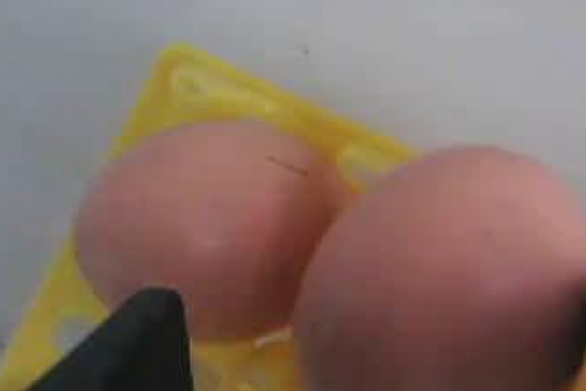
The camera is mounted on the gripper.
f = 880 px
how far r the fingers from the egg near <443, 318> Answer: around 1.0 centimeters
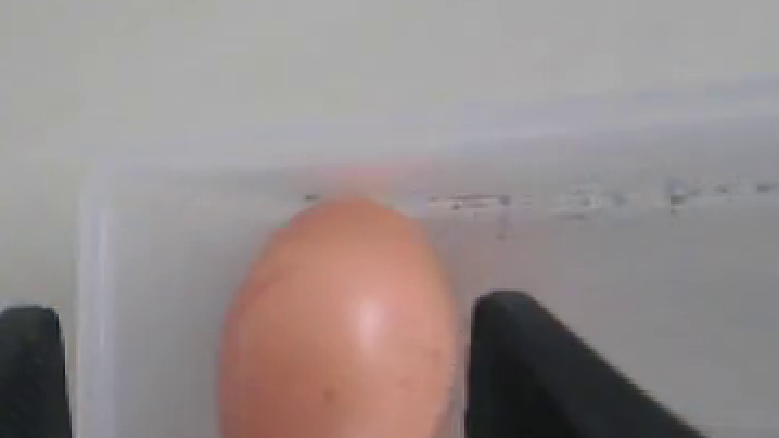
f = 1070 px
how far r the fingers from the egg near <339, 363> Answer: around 5.6 centimeters
